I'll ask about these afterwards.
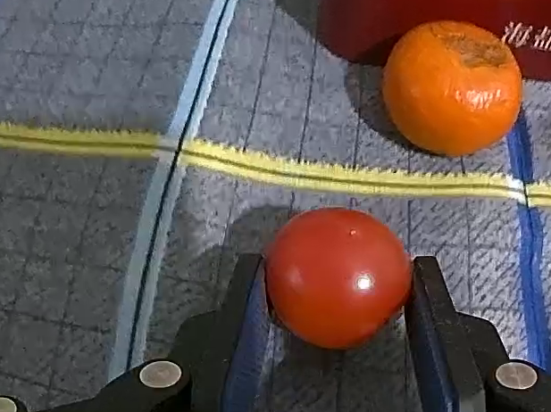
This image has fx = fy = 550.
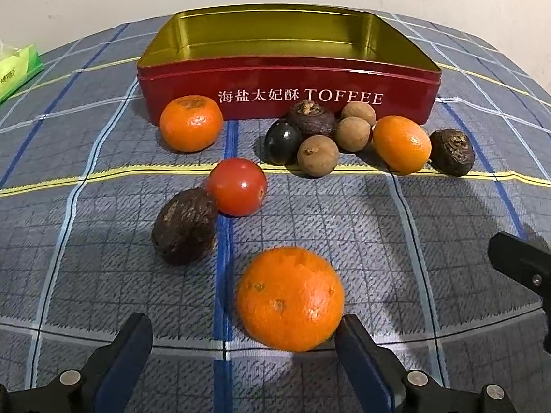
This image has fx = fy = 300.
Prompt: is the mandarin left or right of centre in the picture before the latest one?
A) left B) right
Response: B

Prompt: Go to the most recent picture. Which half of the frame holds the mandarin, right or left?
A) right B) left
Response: B

